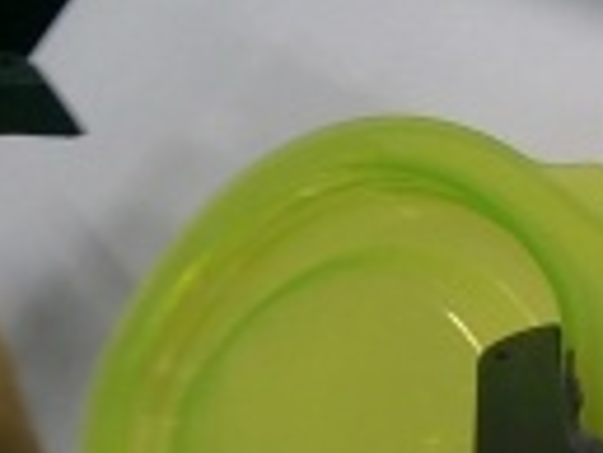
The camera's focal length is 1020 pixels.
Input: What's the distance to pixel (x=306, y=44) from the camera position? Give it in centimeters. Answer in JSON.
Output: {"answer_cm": 32.6}
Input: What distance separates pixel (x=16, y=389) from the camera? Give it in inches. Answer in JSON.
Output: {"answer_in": 14.3}
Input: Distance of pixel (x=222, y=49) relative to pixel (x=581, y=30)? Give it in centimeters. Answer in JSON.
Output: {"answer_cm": 16.3}
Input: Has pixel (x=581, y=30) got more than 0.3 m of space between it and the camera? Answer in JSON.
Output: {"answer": false}
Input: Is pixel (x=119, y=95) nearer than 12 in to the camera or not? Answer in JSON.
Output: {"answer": false}
